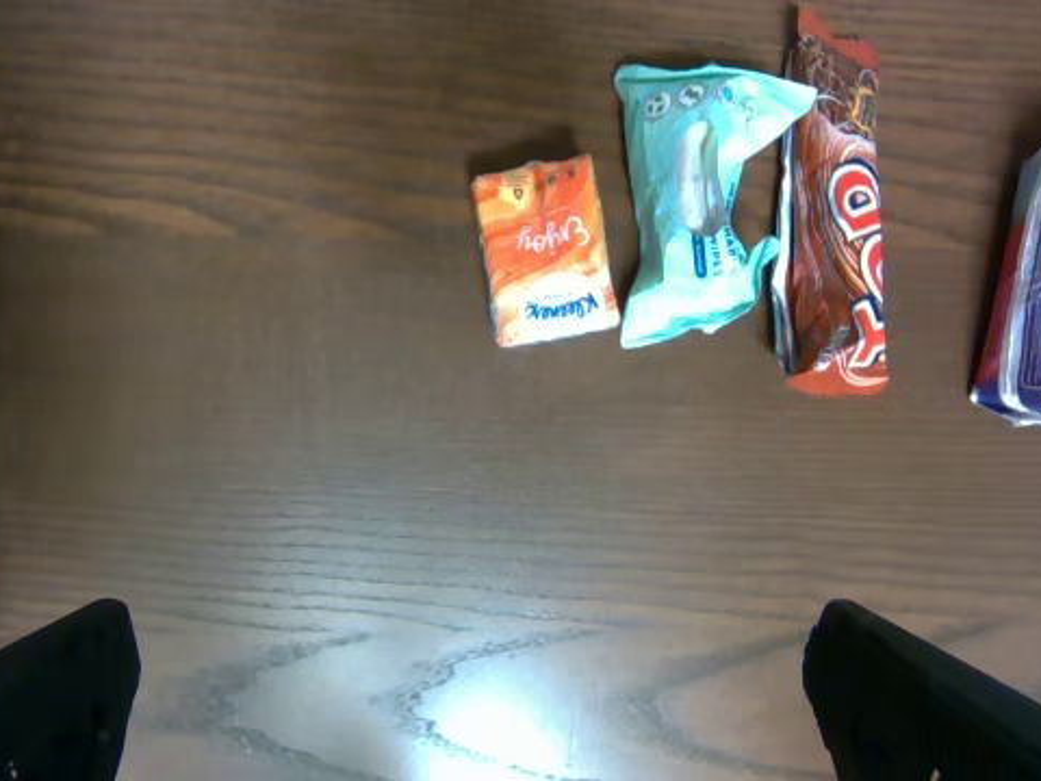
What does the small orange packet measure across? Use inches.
1.9
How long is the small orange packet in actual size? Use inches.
2.9
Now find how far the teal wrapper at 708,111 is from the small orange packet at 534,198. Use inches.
3.1
